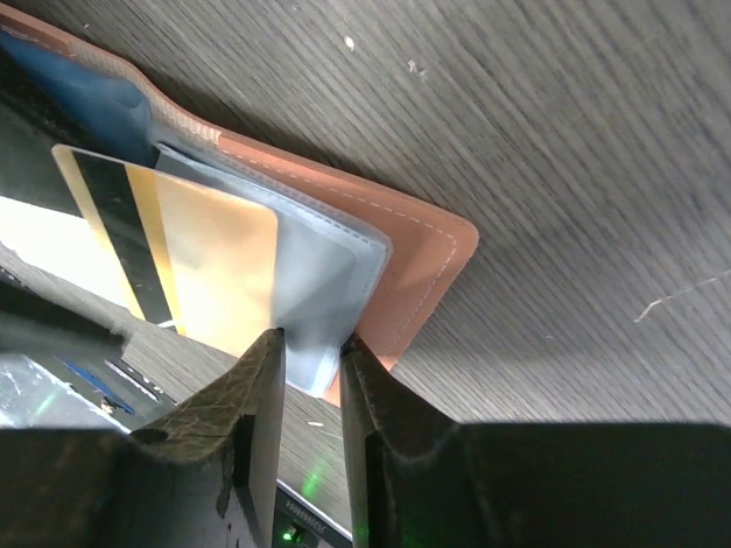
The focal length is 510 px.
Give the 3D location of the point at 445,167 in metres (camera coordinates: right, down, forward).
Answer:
(0.015, -0.020, 0.098)

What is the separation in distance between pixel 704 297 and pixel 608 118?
4.1 cm

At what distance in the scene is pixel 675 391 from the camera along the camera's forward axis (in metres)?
0.118

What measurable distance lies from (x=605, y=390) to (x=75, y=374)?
0.976 feet

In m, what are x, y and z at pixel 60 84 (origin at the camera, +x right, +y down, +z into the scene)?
(-0.068, -0.043, 0.107)

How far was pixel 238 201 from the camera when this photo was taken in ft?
0.359

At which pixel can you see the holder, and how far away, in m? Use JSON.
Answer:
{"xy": [414, 245], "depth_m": 0.108}

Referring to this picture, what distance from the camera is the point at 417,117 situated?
9.3cm

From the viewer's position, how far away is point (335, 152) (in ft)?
0.345

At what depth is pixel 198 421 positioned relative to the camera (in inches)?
3.07

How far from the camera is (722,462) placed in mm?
35

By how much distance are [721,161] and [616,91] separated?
0.063 ft

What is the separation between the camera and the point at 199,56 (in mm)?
100

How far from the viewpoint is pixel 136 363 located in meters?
0.251

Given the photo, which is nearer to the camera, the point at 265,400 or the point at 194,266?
the point at 265,400

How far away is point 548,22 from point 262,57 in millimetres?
50

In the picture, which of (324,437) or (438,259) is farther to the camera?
(324,437)
